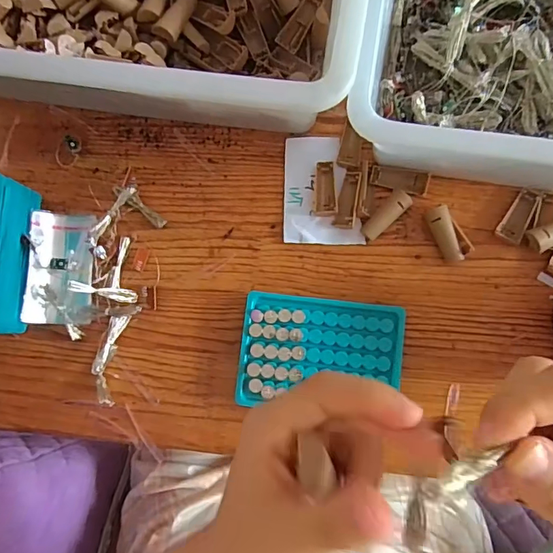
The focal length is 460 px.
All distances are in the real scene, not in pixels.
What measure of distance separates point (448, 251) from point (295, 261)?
131 millimetres

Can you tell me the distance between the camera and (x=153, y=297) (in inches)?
16.35

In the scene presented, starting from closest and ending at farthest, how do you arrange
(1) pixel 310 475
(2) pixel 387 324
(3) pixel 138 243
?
(1) pixel 310 475 → (2) pixel 387 324 → (3) pixel 138 243

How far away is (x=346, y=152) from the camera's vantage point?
415mm

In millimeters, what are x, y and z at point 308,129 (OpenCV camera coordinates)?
(29, -133, 420)

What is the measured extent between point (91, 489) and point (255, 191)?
0.331m

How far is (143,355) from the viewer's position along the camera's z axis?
41.5 centimetres

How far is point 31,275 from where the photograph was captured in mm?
412

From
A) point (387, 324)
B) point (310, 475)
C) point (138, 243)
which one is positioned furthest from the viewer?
point (138, 243)

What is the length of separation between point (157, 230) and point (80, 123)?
0.446 ft

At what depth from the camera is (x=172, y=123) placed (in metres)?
0.443

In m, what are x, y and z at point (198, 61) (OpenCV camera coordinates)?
(-0.067, -0.183, 0.395)

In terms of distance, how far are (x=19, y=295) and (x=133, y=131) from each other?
182 mm

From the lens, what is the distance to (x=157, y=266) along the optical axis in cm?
42.1

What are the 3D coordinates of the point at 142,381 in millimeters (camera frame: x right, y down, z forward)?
(-119, 93, 409)

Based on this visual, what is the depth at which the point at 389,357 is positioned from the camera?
38.0cm

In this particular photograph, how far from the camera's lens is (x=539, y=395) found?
0.496 feet

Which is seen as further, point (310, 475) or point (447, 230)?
point (447, 230)

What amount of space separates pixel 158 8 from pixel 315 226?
22.4 cm

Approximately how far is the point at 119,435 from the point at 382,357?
238 mm

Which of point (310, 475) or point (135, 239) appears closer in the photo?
point (310, 475)

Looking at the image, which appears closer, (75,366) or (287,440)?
(287,440)

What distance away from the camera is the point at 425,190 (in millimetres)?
407
